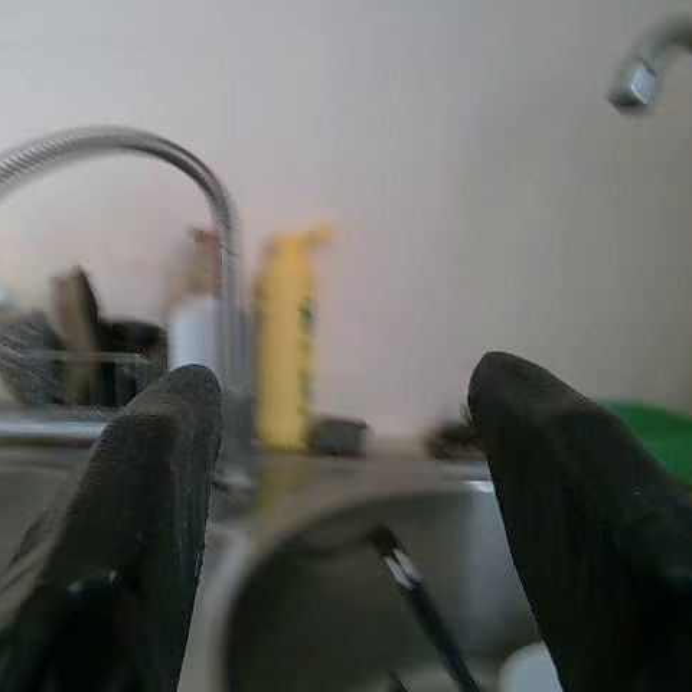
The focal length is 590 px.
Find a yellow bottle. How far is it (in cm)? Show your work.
Position in the image: (286, 339)
Endpoints: (272, 448), (295, 233)
Size in the image = sqrt((295 - 272)^2 + (448 - 233)^2) = 216 px
True size: about 18.8 cm
Distance = focal length * true size / size in the image = 590 * 18.8 / 216 = 51.4 cm
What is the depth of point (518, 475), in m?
0.082
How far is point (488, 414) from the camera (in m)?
0.094
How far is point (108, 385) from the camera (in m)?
0.486
